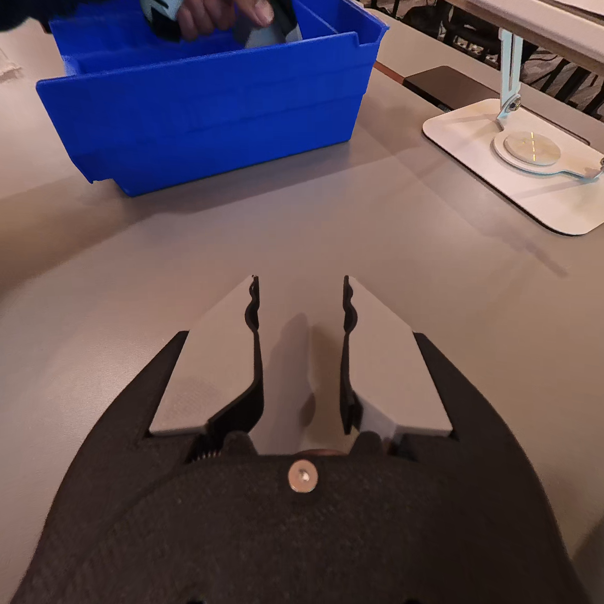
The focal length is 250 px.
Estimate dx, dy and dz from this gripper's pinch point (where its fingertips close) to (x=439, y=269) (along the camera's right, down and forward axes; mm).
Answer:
(125, -16, 79)

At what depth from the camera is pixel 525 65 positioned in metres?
2.055

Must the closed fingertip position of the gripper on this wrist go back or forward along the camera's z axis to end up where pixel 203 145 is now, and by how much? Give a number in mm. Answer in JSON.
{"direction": "forward", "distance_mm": 91}

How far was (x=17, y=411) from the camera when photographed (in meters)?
0.167

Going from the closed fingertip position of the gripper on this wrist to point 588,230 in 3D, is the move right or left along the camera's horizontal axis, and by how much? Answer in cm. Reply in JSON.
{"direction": "right", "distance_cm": 28.7}

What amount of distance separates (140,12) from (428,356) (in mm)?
459

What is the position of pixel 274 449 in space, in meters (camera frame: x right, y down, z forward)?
(-0.017, 0.094, 0.162)

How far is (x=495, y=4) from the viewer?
7.88 inches

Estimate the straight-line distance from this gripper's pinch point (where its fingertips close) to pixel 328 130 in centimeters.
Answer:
23.0

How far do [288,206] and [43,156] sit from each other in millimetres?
287

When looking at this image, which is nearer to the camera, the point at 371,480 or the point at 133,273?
the point at 371,480

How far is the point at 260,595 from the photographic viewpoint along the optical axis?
0.037m

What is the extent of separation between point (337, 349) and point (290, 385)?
44 mm

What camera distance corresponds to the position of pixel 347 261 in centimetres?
23.2

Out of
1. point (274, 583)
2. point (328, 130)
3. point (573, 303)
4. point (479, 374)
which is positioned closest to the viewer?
point (274, 583)

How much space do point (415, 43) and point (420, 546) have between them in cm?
69.0

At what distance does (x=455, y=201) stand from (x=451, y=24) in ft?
7.548

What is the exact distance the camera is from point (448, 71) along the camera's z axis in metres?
0.414

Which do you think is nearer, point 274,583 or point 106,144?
point 274,583

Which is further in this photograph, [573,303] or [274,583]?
[573,303]

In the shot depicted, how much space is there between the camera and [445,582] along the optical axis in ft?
0.125

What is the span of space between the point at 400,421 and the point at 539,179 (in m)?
0.373

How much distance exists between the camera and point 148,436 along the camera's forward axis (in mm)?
60

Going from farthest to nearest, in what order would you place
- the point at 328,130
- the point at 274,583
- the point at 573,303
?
the point at 328,130 → the point at 573,303 → the point at 274,583

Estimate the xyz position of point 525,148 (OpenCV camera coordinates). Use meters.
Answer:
(0.267, -0.183, 0.302)

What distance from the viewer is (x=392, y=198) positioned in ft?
0.896

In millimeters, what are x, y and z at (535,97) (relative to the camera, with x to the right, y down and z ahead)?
(354, -309, 384)
